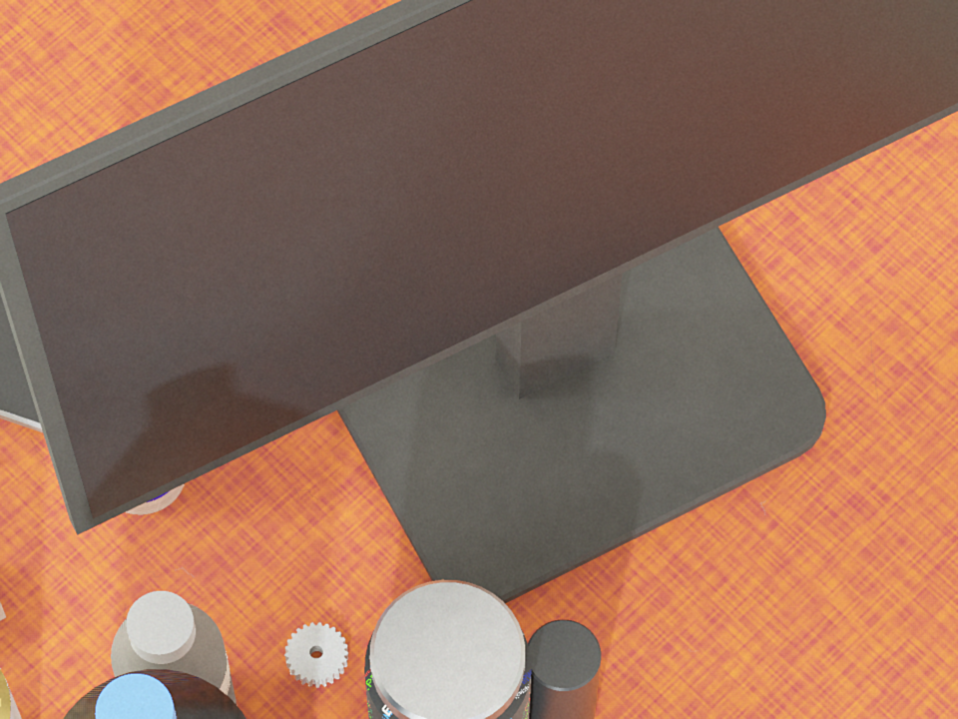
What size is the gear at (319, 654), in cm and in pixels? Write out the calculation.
Real size ≈ 3.0 cm
Edge pixels: (285, 654), (347, 654)
Size in the image = 347 − 285 = 62 px
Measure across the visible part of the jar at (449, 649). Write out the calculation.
Real size ≈ 7.2 cm
Edge pixels: (366, 649), (528, 649)
Size in the image = 528 − 366 = 162 px
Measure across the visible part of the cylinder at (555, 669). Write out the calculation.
Real size ≈ 3.1 cm
Edge pixels: (531, 669), (599, 669)
Size in the image = 599 − 531 = 68 px
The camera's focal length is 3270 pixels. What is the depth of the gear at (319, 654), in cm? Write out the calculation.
Depth = focal length × real size / size in the image = 3270 × 3.0 / 62 = 158.2 cm
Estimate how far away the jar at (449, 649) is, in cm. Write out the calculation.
Depth = focal length × real size / size in the image = 3270 × 7.2 / 162 = 145.3 cm
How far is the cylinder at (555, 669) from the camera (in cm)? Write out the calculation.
Depth = focal length × real size / size in the image = 3270 × 3.1 / 68 = 149.1 cm
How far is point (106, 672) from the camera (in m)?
1.598
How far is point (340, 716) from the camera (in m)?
1.589
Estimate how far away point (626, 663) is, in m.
1.600
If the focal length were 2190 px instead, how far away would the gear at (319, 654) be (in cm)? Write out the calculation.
Depth = focal length × real size / size in the image = 2190 × 3.0 / 62 = 106.0 cm
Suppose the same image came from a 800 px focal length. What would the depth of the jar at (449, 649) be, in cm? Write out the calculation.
Depth = focal length × real size / size in the image = 800 × 7.2 / 162 = 35.6 cm
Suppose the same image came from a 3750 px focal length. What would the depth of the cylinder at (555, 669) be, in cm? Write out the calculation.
Depth = focal length × real size / size in the image = 3750 × 3.1 / 68 = 171.0 cm
